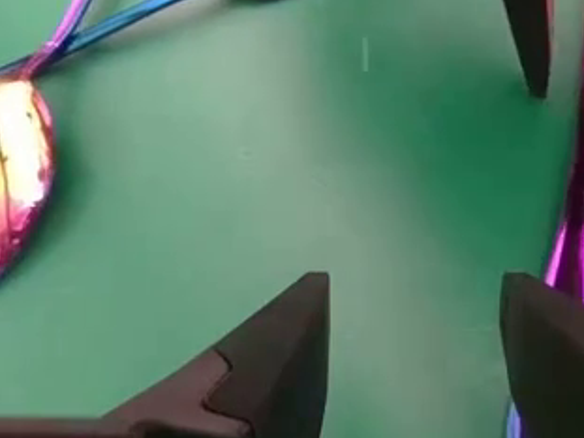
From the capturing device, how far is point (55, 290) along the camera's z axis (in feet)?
0.549

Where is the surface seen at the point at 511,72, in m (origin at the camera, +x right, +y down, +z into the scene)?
(0.064, -0.043, 0.171)

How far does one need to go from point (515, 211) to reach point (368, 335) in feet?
0.163

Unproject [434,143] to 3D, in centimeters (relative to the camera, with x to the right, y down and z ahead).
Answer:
(4.0, -2.1, 16.6)

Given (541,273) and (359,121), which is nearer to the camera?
(541,273)

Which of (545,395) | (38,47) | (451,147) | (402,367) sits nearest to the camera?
(545,395)

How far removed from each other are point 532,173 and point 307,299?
0.306 ft

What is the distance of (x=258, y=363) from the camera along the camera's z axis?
72mm

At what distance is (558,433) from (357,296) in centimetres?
7.5

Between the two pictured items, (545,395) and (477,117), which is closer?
(545,395)

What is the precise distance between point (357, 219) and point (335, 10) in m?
0.074

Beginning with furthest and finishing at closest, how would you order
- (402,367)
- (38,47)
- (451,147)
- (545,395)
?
(38,47), (451,147), (402,367), (545,395)

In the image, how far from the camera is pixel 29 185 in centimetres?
17.1

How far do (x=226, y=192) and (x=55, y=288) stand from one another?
1.99 inches

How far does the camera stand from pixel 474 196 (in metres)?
0.157

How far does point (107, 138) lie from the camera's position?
186 millimetres

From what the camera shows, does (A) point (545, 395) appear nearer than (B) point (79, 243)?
Yes

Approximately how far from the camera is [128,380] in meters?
0.154

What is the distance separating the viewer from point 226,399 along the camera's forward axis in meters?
0.064

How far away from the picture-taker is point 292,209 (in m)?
0.165

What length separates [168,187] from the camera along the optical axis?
0.175m

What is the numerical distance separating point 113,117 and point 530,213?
4.90 inches

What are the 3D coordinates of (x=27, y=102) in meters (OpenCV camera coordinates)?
(-0.073, -0.033, 0.177)
